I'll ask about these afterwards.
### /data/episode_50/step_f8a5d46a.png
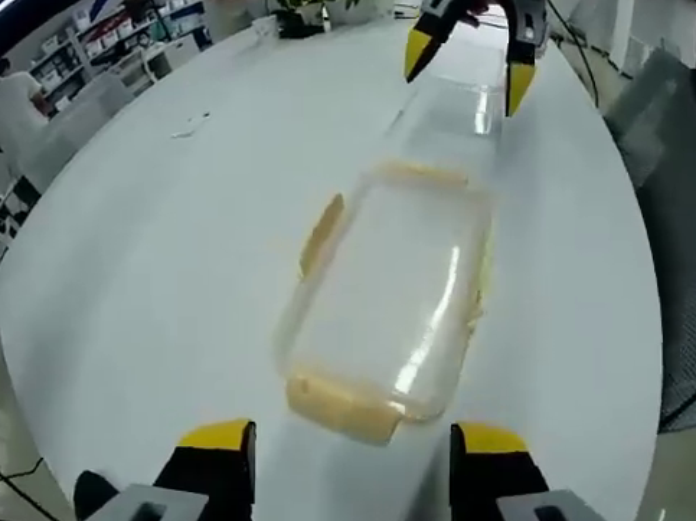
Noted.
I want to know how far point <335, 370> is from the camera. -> 16.6 cm
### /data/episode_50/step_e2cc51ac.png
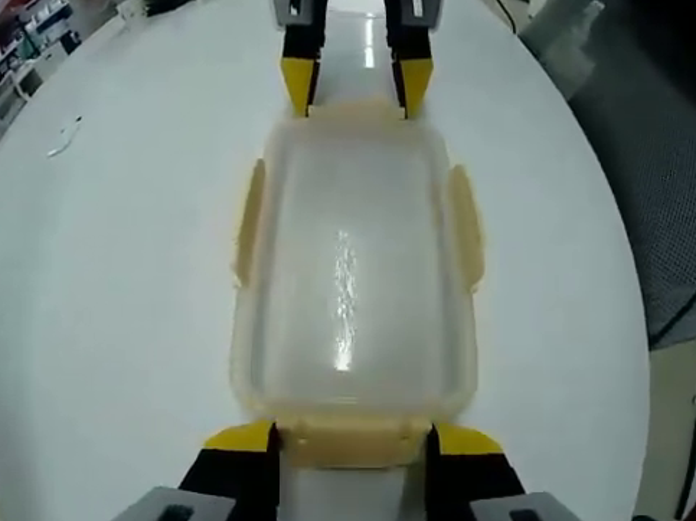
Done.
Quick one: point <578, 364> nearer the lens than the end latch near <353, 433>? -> Nope
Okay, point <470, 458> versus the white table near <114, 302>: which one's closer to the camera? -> Point <470, 458>
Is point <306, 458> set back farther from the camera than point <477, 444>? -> Yep
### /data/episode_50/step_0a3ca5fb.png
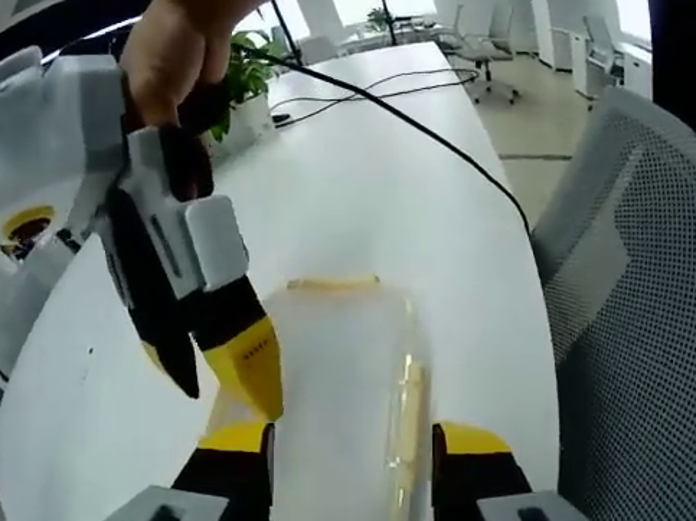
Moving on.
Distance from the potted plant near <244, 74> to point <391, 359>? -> 67.1 cm
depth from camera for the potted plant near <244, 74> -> 57.3 cm
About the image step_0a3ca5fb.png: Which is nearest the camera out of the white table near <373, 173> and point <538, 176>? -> The white table near <373, 173>
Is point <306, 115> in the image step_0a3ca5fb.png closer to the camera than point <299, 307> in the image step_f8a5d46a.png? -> Nope
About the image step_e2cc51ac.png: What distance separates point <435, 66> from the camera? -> 23.5 cm
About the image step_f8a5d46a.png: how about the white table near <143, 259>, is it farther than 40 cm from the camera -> Nope
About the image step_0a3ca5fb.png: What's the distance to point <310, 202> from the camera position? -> 40.5 cm
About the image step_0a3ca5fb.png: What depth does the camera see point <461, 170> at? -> 36.4 cm
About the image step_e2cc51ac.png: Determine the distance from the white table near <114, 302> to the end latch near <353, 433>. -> 16.4 cm
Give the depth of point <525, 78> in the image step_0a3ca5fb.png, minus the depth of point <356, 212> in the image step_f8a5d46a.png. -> 262.9 cm
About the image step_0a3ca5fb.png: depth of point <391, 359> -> 22.1 cm
